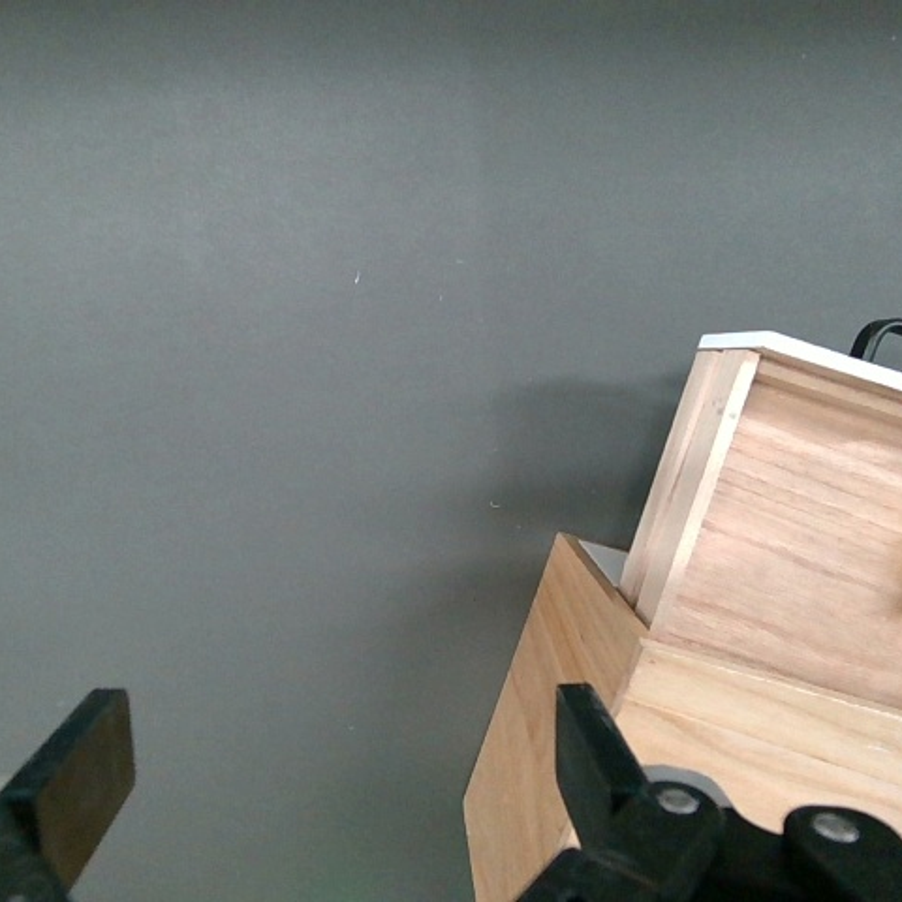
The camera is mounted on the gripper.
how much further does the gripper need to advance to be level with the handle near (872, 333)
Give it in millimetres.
255 mm or so.
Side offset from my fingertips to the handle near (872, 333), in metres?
I'd say 0.281 m to the right.
